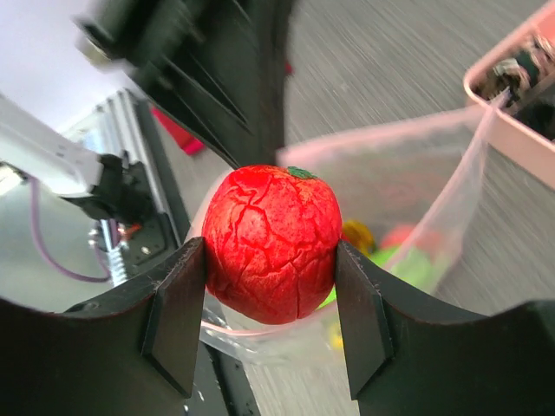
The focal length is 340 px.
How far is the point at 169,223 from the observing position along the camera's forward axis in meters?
0.585

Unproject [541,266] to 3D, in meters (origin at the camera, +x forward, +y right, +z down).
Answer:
(0.382, 0.299, 0.067)

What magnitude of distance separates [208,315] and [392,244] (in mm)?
284

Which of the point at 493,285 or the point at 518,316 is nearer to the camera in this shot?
the point at 518,316

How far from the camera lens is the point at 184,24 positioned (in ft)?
0.426

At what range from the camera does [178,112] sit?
0.164m

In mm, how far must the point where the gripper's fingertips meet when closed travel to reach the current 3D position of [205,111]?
75

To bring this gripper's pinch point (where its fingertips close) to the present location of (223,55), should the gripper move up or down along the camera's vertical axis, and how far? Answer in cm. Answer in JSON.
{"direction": "up", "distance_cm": 8.3}

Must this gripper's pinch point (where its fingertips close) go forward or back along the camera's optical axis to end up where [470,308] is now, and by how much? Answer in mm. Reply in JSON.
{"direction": "forward", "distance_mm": 242}

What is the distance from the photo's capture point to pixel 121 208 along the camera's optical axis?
0.532 m

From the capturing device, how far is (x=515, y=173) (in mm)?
424

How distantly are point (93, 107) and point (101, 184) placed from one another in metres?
0.368

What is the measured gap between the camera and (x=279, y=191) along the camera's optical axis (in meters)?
0.129

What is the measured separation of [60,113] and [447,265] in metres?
0.797

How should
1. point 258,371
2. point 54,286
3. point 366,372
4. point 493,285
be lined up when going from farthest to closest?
point 54,286, point 258,371, point 493,285, point 366,372

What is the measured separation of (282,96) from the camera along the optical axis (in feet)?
0.516

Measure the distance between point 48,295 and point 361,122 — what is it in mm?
629

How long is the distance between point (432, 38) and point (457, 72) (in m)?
0.078

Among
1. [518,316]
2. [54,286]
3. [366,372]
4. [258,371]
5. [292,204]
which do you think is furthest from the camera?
[54,286]

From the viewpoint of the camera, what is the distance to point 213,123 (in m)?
0.167

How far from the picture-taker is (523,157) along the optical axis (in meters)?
0.401

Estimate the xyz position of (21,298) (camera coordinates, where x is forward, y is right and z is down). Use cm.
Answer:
(63.7, -48.8, 17.2)

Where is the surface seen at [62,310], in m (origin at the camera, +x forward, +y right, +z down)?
(0.593, -0.381, 0.182)

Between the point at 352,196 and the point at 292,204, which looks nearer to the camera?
the point at 292,204

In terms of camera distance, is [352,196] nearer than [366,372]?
No

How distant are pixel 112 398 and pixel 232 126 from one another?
0.406 ft

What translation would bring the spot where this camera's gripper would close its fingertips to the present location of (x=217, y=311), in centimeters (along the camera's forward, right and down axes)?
(35.4, -8.9, 13.6)
